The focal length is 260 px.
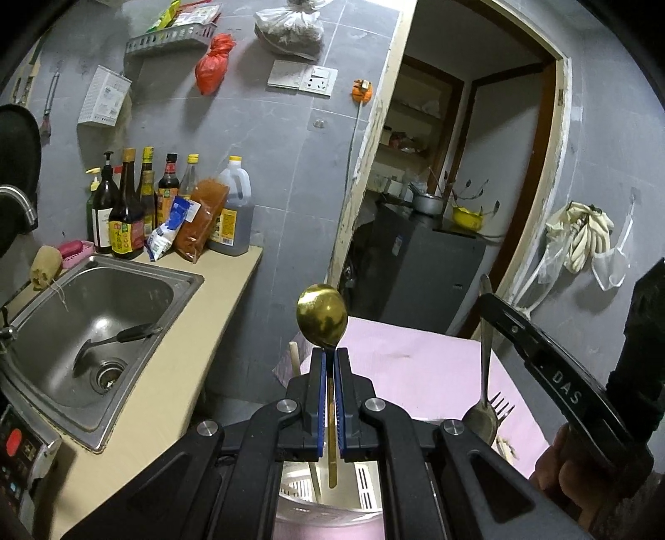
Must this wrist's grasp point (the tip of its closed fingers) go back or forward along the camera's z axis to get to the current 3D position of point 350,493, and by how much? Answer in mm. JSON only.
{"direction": "forward", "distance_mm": 73}

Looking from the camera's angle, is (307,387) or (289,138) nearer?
(307,387)

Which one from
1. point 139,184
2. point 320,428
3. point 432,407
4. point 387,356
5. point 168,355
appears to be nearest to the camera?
point 320,428

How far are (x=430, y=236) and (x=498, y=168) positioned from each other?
69.3 centimetres

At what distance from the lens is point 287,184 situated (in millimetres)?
642

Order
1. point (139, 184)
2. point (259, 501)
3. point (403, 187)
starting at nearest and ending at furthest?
1. point (259, 501)
2. point (139, 184)
3. point (403, 187)

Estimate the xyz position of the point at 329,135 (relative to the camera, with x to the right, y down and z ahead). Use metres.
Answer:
(0.004, -0.404, 0.583)

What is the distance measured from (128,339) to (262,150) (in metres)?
0.546

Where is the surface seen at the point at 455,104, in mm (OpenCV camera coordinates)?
(1002, -1463, 1441)

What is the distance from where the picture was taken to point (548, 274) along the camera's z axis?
656 millimetres

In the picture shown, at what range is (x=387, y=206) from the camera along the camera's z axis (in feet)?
4.643

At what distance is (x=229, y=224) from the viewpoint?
0.585 metres

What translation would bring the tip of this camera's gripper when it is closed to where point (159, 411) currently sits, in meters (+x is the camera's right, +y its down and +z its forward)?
(-0.201, 0.111, 0.101)

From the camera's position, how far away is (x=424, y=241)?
1118 millimetres

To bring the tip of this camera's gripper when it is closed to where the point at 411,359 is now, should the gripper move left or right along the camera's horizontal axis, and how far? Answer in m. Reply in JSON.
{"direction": "right", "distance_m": 0.153}

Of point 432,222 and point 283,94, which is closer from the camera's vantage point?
point 283,94

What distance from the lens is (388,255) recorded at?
1310mm

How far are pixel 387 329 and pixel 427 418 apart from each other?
218 mm

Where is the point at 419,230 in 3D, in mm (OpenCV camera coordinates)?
(410, -268, 1088)

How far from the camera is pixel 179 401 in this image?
0.256 meters

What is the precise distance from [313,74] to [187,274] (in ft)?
1.922

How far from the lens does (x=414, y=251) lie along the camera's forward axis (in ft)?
3.728

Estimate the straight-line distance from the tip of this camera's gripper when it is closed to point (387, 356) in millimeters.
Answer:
329

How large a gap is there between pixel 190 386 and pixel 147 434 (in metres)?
0.093

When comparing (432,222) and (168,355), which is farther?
(432,222)

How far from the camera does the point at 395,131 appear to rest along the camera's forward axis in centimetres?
168.3

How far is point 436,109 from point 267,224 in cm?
181.9
